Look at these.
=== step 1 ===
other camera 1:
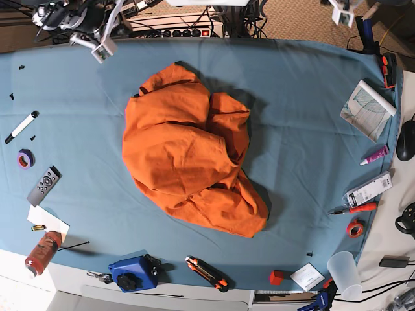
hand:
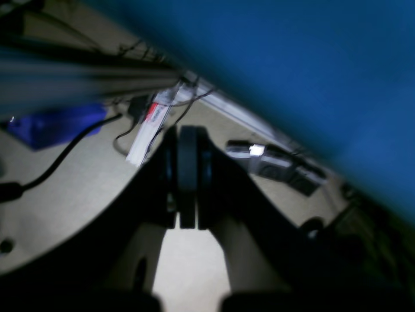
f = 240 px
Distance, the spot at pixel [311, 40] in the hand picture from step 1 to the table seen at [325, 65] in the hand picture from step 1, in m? 0.015 m
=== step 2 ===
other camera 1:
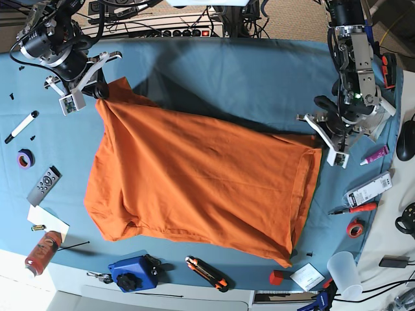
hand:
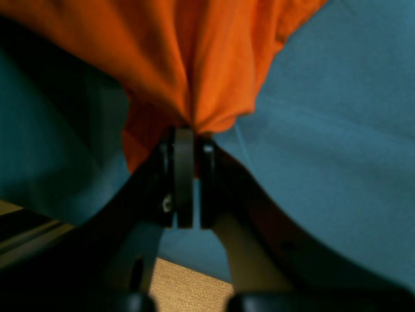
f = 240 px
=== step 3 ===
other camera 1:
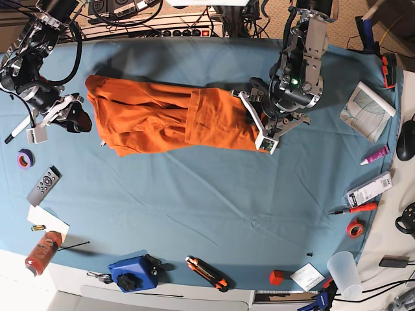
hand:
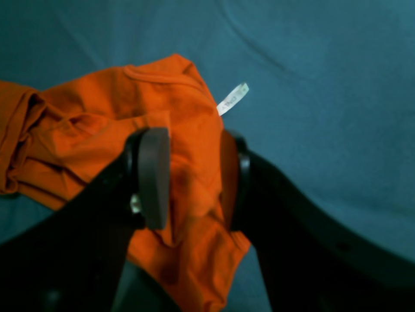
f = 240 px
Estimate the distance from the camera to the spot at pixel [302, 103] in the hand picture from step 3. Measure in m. 0.190 m
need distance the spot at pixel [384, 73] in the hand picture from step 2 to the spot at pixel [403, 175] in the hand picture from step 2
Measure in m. 0.090 m
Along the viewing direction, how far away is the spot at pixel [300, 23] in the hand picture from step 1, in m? 0.123 m
